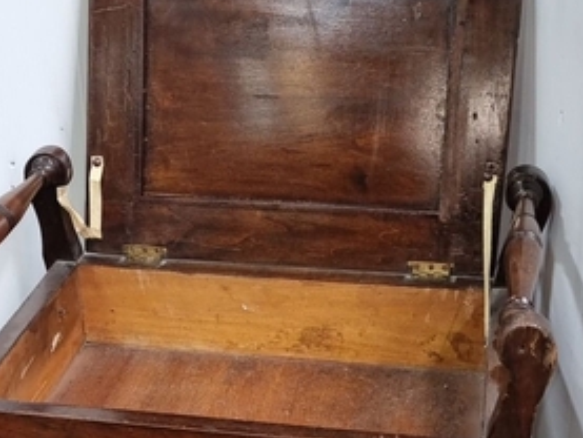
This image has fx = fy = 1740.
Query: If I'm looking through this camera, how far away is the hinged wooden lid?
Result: Roughly 6.4 feet
